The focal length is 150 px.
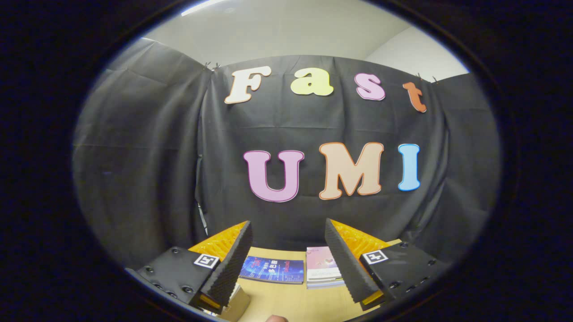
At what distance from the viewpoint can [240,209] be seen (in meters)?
0.765

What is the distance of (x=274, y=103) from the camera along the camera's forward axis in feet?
2.425

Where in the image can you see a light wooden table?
(291, 299)

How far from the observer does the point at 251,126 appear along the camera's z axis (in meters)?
0.755

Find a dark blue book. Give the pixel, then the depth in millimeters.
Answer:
(272, 270), 450 millimeters

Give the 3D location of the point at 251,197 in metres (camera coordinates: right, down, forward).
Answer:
(-0.207, 0.191, 0.758)

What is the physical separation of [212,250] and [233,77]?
1093 mm

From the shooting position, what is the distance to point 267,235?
29.50 inches

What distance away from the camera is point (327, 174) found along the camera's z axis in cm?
71.4

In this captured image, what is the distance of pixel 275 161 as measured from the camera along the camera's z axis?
0.743m

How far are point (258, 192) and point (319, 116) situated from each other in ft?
1.850

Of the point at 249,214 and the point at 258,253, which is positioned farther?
the point at 249,214

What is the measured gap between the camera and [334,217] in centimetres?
70.9

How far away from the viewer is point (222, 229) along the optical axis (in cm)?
76.2

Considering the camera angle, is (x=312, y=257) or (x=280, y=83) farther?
(x=280, y=83)

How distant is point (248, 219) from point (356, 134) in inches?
31.41

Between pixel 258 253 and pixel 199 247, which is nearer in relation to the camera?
pixel 199 247

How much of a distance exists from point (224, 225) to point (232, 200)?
20.5 centimetres

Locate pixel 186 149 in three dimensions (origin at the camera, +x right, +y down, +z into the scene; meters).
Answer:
(-0.602, -0.113, 0.699)
